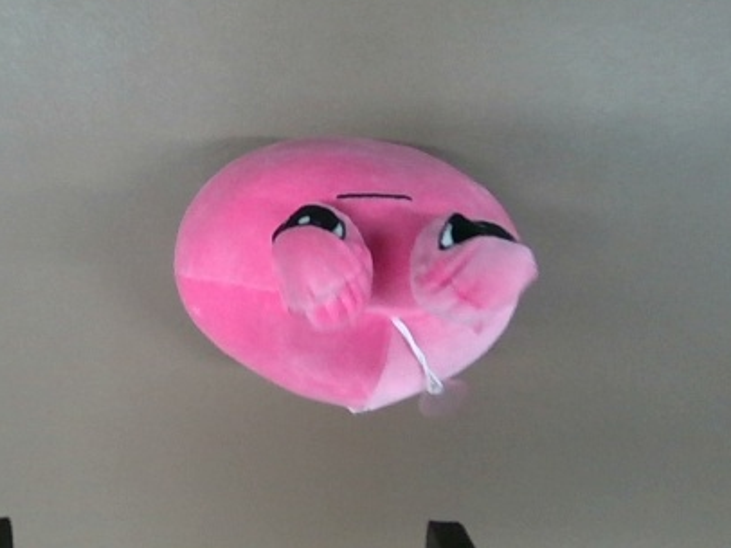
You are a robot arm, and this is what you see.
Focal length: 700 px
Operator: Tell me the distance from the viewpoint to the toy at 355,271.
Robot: 10.5 in
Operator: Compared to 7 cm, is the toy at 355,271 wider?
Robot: yes
